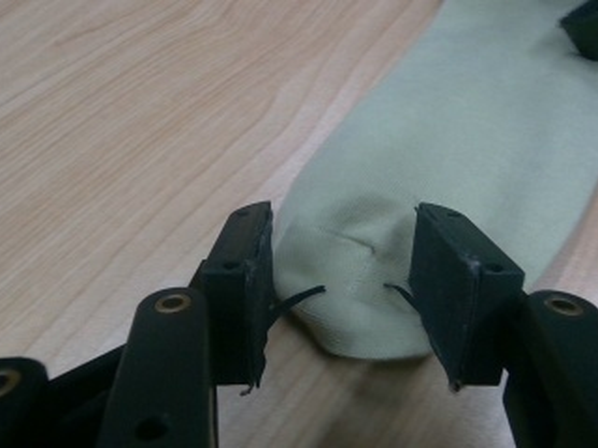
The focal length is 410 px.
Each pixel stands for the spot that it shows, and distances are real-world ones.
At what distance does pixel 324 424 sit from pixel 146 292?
0.060m

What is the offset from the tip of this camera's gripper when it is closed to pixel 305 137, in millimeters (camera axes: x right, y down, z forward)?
(-10, -35, 22)

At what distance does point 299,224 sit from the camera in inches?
3.95

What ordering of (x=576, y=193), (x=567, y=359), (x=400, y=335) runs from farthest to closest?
(x=576, y=193)
(x=400, y=335)
(x=567, y=359)

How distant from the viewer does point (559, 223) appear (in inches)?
4.42

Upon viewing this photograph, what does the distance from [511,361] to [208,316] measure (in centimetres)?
5.2

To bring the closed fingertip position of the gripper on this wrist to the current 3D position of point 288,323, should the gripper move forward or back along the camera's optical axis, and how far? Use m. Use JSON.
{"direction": "back", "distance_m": 0.018}

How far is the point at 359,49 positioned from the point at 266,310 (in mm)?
108

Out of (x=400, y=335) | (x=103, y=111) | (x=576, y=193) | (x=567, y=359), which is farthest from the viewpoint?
(x=103, y=111)

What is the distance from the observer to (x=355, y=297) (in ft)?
0.301

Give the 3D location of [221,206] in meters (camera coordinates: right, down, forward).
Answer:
(-0.024, -0.005, 0.125)

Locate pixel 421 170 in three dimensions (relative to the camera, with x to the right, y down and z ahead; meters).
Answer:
(0.036, -0.016, 0.120)

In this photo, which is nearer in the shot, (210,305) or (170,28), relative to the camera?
(210,305)

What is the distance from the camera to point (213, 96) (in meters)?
0.146

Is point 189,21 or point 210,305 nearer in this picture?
point 210,305

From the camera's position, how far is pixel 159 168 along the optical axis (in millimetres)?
134

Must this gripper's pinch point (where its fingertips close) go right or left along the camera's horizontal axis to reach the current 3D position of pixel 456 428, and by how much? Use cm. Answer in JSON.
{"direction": "right", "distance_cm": 2.4}

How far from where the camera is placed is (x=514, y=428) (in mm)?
66

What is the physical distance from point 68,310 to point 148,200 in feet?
0.128

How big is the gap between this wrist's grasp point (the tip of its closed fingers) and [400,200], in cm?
2.1

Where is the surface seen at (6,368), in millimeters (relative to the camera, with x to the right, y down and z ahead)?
(-42, 21, 58)

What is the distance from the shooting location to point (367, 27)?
156 millimetres

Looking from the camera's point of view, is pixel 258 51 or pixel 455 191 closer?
pixel 455 191

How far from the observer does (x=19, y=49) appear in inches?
6.71

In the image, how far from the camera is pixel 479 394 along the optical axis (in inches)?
3.71

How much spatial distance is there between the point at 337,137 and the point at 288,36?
0.180 feet

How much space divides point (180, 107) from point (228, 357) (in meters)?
0.102
